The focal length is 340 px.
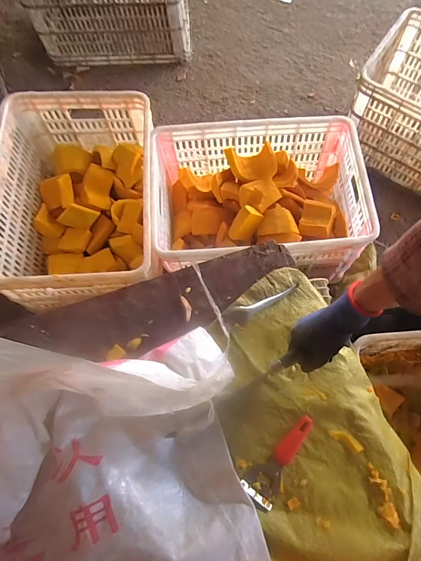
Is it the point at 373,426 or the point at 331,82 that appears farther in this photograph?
the point at 331,82

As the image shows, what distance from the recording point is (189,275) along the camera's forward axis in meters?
0.673

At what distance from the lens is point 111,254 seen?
3.363 feet

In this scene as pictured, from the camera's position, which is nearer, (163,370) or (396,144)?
(163,370)

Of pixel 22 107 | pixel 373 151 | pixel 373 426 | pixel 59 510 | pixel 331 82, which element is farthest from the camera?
pixel 331 82

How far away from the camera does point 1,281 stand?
75.9cm

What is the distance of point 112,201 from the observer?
3.508ft

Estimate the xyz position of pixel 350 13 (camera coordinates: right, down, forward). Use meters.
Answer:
(0.622, -1.158, 1.493)

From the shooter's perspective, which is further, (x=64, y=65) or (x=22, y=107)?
(x=64, y=65)

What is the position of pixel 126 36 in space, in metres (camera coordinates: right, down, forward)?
(-0.288, -0.879, 1.345)

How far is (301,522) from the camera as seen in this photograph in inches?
20.25

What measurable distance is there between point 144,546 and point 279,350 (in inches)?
13.66

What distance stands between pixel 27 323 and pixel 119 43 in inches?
46.64

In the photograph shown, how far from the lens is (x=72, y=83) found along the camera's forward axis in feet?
4.583

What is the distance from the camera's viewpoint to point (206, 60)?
56.26 inches

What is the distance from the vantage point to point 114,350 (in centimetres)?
63.1

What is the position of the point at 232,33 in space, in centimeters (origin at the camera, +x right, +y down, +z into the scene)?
(10.5, -101.0, 147.3)

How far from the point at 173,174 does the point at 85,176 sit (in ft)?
0.841

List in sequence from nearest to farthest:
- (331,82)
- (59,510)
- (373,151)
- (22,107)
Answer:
(59,510) → (22,107) → (373,151) → (331,82)

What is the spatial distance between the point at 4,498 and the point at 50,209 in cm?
79.7

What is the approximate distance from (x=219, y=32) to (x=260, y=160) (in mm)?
858

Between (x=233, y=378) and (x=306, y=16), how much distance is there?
1.635 meters

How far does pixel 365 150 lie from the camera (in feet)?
3.670
